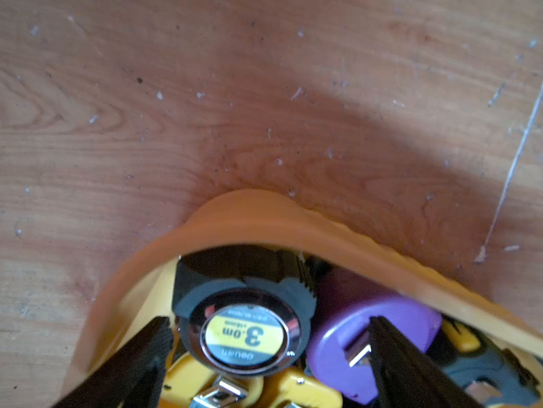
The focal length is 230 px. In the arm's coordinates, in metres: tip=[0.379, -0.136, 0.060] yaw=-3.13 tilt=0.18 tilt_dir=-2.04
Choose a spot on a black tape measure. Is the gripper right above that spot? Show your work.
Black tape measure: pixel (239, 283)
Where the gripper would land: (264, 323)
Error right in the picture ~ -0.010 m
Error up in the picture ~ 0.019 m
Picture right, in the arm's axes = (cos(yaw), sin(yaw)) = (cos(-3.13), sin(-3.13)) = (-1.000, -0.012)
Picture up, in the arm's axes = (-sin(yaw), cos(yaw)) = (0.012, -1.000)
Move = error right * picture right + error up * picture up = -0.010 * (-1.000, -0.012) + 0.019 * (0.012, -1.000) = (0.010, -0.019) m
Goal = tip + move = (0.379, -0.136) + (0.010, -0.019) = (0.389, -0.155) m
Length of the move = sqrt(0.010**2 + (-0.019)**2) = 0.021 m
Lined up (within 0.02 m)? 0.021 >= 0.02, so no
